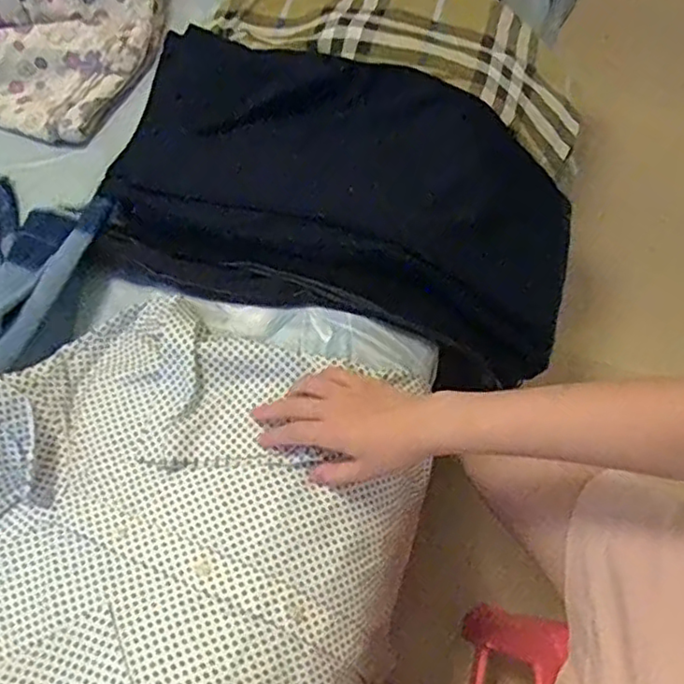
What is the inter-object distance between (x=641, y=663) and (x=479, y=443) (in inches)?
7.51

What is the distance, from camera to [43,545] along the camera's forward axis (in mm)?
531

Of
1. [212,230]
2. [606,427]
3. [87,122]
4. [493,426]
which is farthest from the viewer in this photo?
[87,122]

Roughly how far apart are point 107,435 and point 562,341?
93.4cm

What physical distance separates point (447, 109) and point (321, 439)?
14.84 inches

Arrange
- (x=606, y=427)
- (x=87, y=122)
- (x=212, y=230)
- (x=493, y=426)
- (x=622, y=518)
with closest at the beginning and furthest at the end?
(x=606, y=427) → (x=493, y=426) → (x=622, y=518) → (x=212, y=230) → (x=87, y=122)

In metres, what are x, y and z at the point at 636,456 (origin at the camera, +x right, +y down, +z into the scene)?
(0.190, 0.074, 0.412)

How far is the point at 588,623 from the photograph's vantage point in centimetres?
49.2

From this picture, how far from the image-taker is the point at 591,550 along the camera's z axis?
51.5cm

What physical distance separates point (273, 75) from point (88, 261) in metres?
0.269

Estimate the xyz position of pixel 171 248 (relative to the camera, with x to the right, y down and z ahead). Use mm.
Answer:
(-165, -91, 618)

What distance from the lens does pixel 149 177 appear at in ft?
1.998

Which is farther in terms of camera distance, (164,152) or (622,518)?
(164,152)

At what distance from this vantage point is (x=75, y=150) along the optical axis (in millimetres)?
736

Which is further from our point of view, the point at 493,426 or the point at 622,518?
the point at 622,518

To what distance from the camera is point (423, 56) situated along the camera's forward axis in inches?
27.65

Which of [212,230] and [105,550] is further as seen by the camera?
[212,230]

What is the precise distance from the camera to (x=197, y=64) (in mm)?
663

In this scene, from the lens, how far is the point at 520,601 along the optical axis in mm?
1024

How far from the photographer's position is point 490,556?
3.413 feet

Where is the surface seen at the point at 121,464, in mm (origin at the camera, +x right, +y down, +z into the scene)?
(-193, 107, 557)

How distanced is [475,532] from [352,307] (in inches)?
23.49

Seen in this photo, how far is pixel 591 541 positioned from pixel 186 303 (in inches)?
16.66
